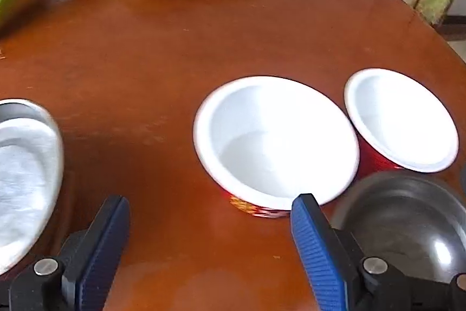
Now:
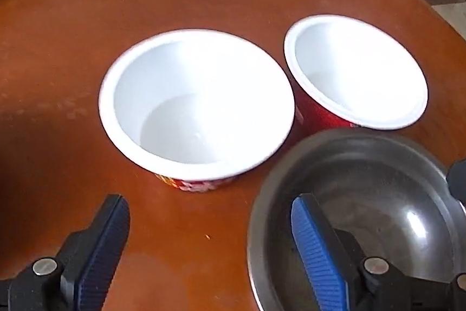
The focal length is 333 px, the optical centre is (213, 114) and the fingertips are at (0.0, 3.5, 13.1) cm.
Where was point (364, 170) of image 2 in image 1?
[402, 204]
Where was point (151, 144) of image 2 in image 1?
[235, 174]
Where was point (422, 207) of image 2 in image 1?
[448, 237]
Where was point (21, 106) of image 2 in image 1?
[95, 127]
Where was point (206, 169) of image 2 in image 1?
[280, 200]
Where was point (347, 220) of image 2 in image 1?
[386, 246]
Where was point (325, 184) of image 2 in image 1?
[372, 216]
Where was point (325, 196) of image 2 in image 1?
[371, 226]
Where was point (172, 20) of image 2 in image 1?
[234, 57]
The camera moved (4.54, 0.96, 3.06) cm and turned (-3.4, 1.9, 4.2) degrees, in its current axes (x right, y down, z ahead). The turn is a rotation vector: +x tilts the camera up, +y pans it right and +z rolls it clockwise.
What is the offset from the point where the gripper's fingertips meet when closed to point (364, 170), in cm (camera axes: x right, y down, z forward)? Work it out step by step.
In image 1: (402, 204)
Lens distortion: too large to triangulate
Estimated depth ≈ 18.5 cm
Right of the camera ≈ 9.1 cm
Down from the camera ≈ 3.4 cm
From the fingertips = (right, down, depth) − fingertips = (9.1, 3.4, 18.5) − (0.0, 3.5, 13.1) = (9.1, -0.1, 5.4) cm
Between the fingers? no
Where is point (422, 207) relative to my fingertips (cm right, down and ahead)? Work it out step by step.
In image 1: (448, 237)
Lens distortion: too large to triangulate
Estimated depth ≈ 17.8 cm
Right of the camera ≈ 13.5 cm
Down from the camera ≈ 6.0 cm
From the fingertips = (right, down, depth) − fingertips = (13.5, 6.0, 17.8) − (0.0, 3.5, 13.1) = (13.5, 2.5, 4.7) cm
Between the fingers? no
